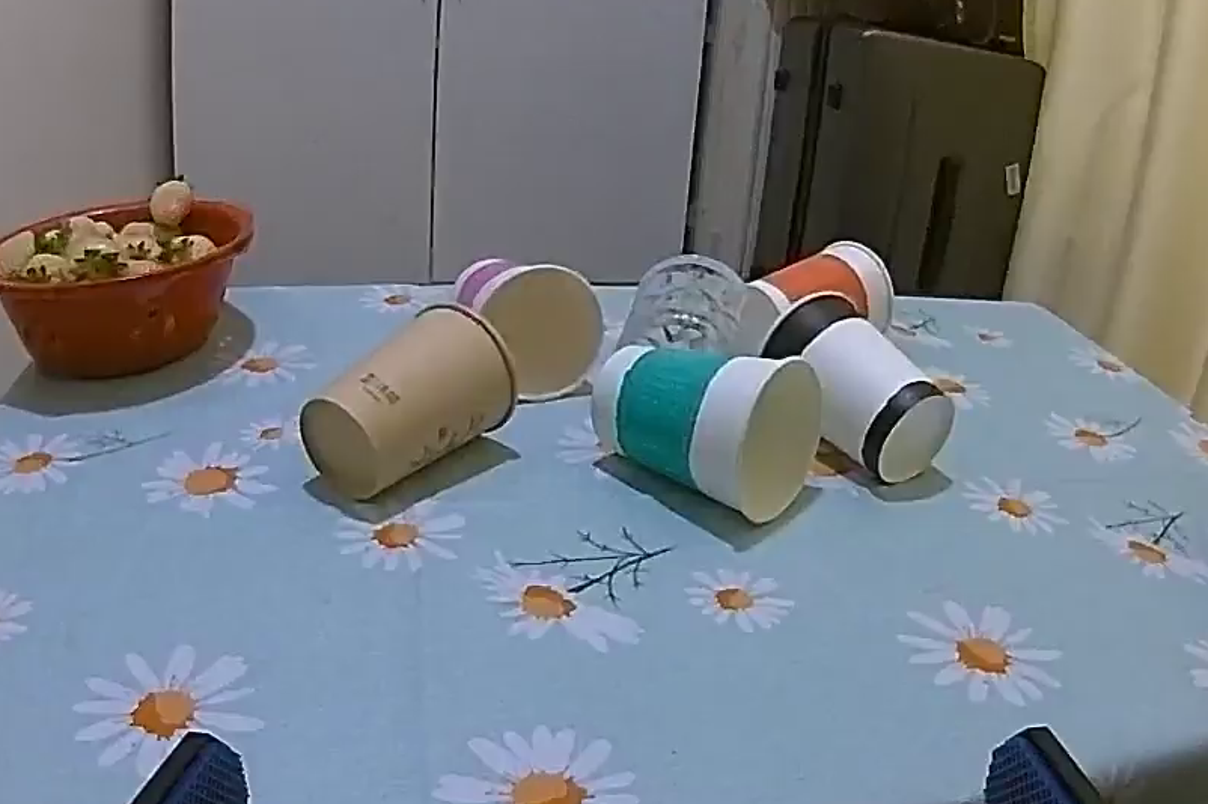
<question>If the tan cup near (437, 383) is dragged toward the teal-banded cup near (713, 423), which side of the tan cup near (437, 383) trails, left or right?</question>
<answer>left</answer>
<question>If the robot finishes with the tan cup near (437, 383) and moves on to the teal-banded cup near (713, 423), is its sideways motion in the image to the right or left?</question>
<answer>right</answer>
